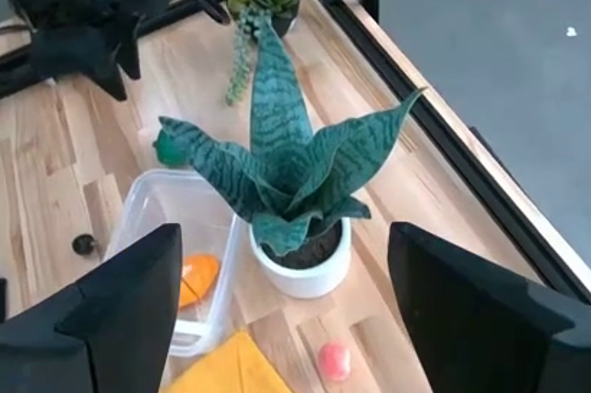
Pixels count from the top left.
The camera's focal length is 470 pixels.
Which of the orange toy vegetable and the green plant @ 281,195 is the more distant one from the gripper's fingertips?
The orange toy vegetable
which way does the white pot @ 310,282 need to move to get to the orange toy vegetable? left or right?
Left
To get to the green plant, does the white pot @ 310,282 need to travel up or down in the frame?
Up
